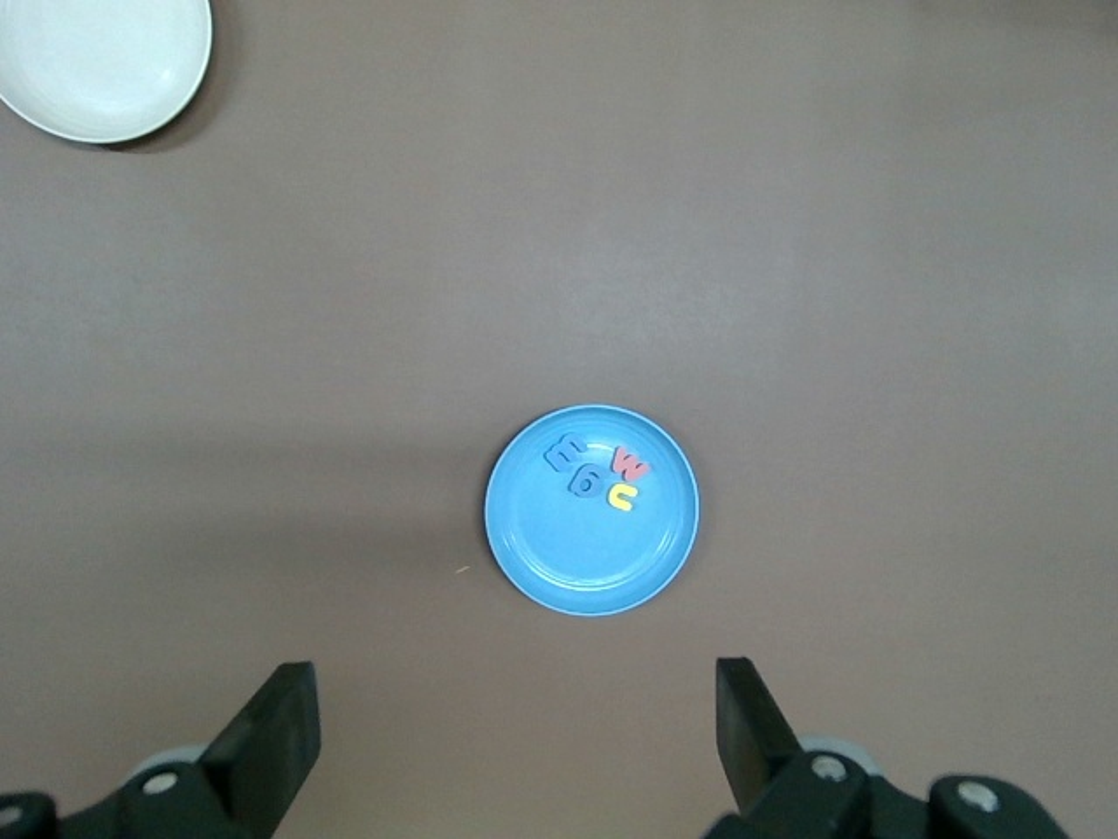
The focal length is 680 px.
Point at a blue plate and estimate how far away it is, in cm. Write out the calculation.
Position in the image: (591, 499)
Opposite edges: (486, 510), (697, 510)
Apparent span = 697 - 486 = 211 px
Real span ≈ 19.7 cm
Depth = focal length * real span / apparent span = 680 * 19.7 / 211 = 63.5 cm
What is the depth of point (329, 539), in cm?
63.5
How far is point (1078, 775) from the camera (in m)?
0.699
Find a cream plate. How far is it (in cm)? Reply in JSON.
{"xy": [95, 70], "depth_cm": 58.5}
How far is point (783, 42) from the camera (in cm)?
61.8
